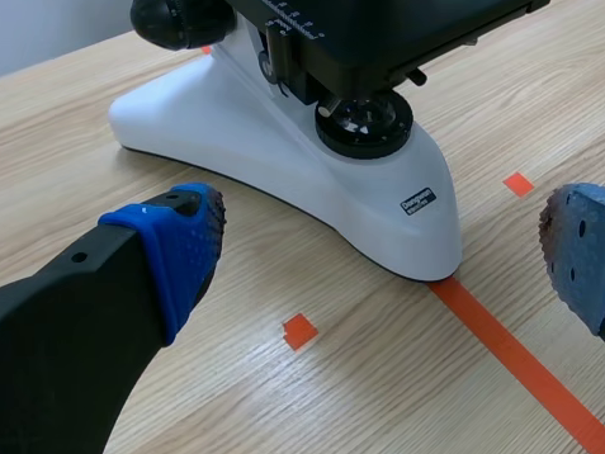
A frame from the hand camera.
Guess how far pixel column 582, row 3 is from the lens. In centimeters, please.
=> 55.9
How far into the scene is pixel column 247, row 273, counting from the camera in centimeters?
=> 35.9
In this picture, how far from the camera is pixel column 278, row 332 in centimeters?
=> 33.1
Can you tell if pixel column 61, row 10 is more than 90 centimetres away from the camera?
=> Yes
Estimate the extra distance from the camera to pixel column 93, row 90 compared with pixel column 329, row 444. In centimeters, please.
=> 19.9
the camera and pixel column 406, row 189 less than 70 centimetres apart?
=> Yes
